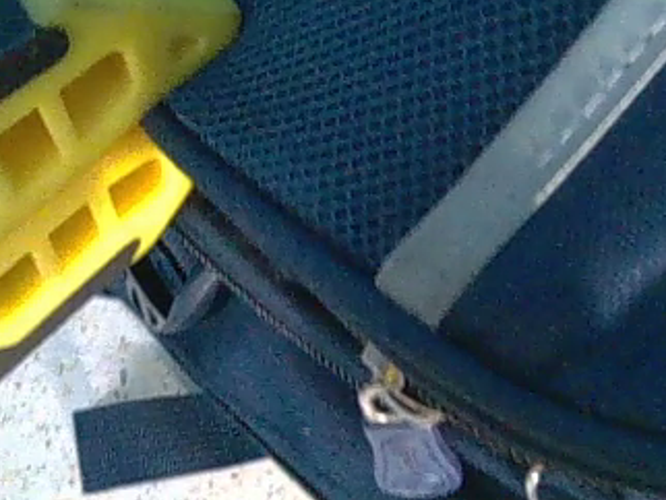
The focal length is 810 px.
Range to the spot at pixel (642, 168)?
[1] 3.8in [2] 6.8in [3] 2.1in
[1] 3.8in
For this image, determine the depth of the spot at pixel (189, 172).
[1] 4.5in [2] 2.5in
[1] 4.5in
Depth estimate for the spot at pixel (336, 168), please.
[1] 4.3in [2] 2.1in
[1] 4.3in
